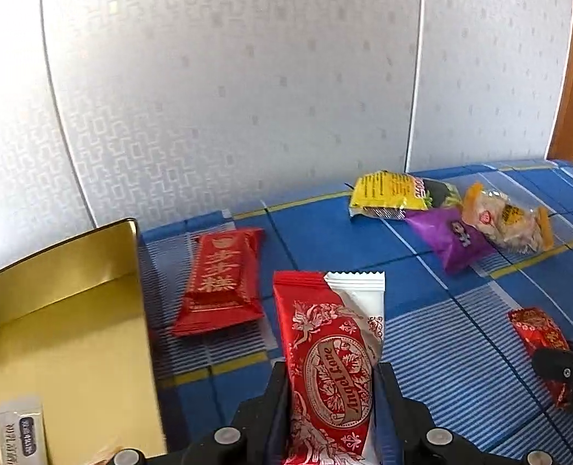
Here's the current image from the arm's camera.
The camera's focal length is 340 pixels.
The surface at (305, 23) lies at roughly 29.7 cm from the camera.
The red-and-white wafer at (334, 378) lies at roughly 10.4 cm from the camera.
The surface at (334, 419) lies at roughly 9.3 cm from the camera.
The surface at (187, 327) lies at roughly 20.7 cm from the camera.
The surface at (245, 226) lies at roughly 31.0 cm from the camera.
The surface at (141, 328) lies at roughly 21.8 cm from the camera.
